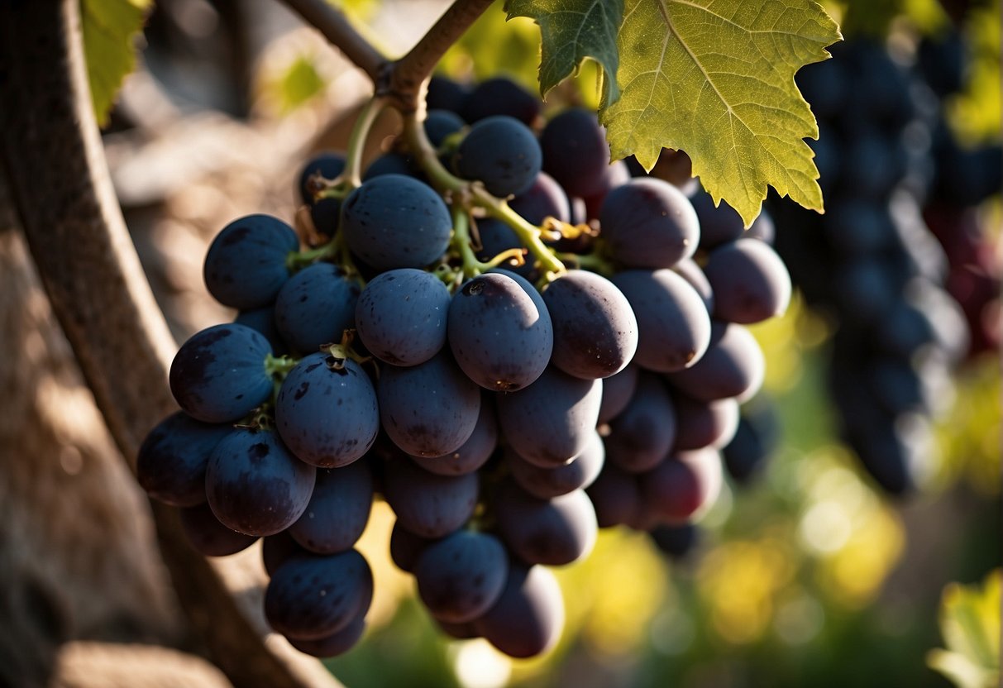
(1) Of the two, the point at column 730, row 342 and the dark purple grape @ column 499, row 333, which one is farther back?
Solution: the point at column 730, row 342
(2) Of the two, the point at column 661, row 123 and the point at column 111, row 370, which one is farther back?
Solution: the point at column 111, row 370
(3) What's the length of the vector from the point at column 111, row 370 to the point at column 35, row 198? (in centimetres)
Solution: roughly 4.0 cm
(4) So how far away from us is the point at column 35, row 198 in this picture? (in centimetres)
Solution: roughly 28.1 cm
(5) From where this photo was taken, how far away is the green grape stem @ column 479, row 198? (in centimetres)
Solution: roughly 26.2 cm
